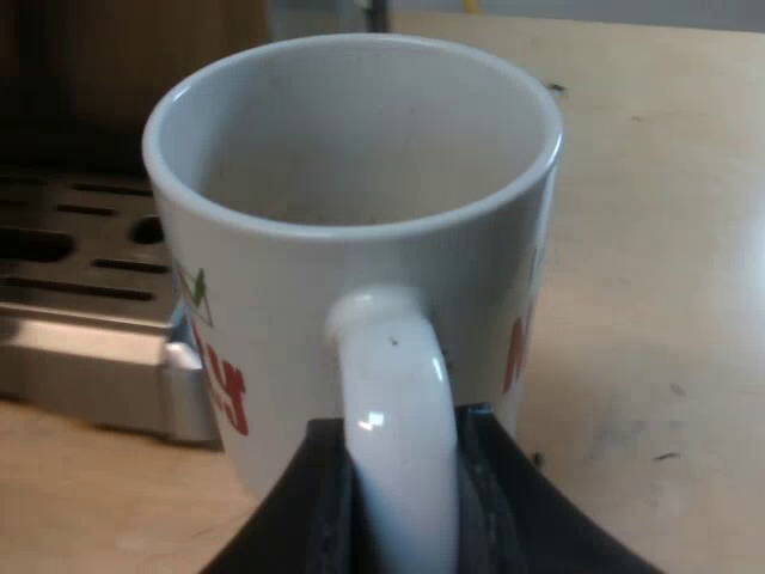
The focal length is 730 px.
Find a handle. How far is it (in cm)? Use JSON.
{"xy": [397, 395], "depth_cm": 10.3}
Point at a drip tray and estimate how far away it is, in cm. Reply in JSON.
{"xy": [97, 349], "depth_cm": 28.0}
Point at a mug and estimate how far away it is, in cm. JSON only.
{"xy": [352, 184], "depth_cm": 18.9}
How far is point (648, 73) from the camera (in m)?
0.523
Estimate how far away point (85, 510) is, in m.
0.294
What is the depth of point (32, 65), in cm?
33.4
